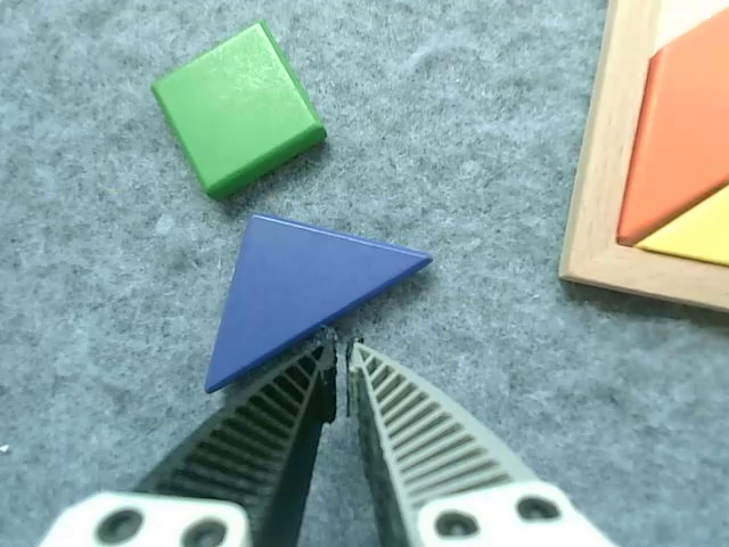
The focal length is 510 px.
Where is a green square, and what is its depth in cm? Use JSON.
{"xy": [242, 114], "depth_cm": 13.4}
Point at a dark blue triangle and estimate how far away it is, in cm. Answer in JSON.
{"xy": [302, 274], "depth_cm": 12.7}
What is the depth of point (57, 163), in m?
0.15
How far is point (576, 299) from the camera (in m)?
0.13
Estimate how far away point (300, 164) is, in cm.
14.0
